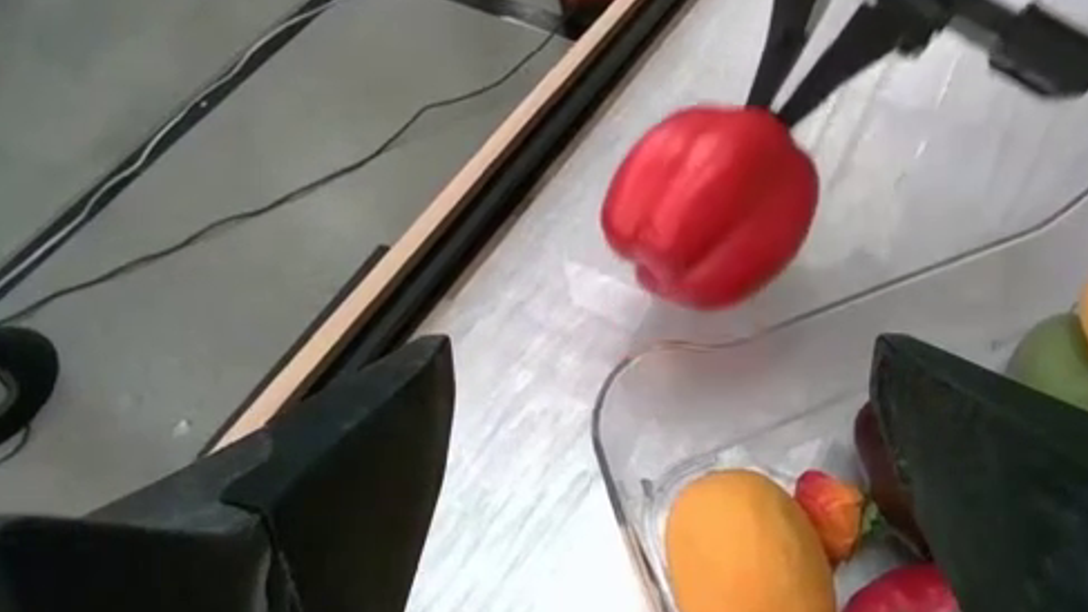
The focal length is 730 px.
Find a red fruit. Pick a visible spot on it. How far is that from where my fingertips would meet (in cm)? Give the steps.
Where the fingertips would meet: at (664, 372), depth ≈ 11.0 cm
Red fruit: at (711, 202), depth ≈ 28.4 cm
Ahead = object depth - fingertip depth = 28.4 - 11.0 = 17.4 cm
Right of the fingertips ≈ 3.5 cm
Down from the fingertips ≈ -3.6 cm
Straight-line distance = √(ahead² + right² + down²) = √(17.4² + 3.5² + (-3.6)²) = 18.1 cm
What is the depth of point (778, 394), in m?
0.35
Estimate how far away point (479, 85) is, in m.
1.71
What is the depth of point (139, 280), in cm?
147.5
